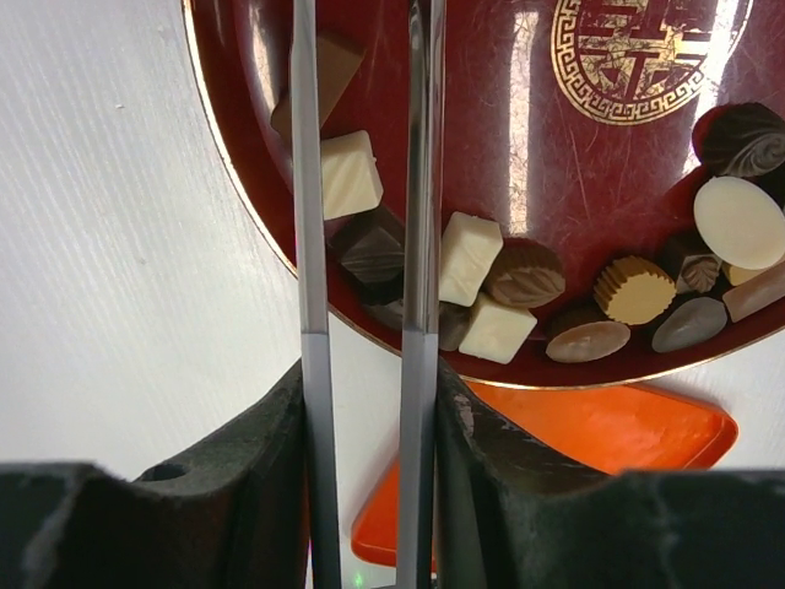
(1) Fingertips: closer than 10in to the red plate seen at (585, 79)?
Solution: Yep
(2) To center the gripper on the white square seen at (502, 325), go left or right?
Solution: Right
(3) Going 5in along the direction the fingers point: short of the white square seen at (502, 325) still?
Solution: Nope
